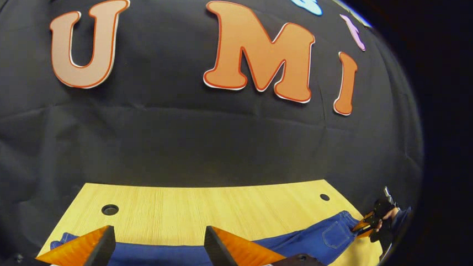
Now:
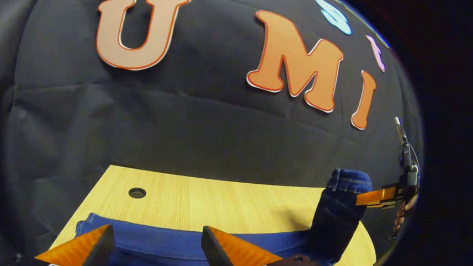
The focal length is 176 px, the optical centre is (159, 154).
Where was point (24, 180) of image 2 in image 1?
[9, 205]
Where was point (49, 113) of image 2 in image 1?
[19, 138]
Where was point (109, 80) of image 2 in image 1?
[69, 100]
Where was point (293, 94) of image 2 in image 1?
[260, 88]
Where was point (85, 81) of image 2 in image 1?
[47, 104]
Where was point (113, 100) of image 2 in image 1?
[76, 119]
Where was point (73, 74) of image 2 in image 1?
[35, 98]
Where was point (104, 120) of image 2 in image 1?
[69, 140]
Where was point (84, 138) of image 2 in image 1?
[55, 159]
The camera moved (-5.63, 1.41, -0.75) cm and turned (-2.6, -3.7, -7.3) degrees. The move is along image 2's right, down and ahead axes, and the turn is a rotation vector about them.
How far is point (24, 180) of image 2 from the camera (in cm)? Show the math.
In image 1: (9, 205)
Lens distortion: too large to triangulate
Depth ≈ 56.5 cm
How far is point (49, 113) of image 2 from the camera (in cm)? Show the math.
In image 1: (19, 138)
Lens distortion: too large to triangulate
Depth ≈ 44.0 cm
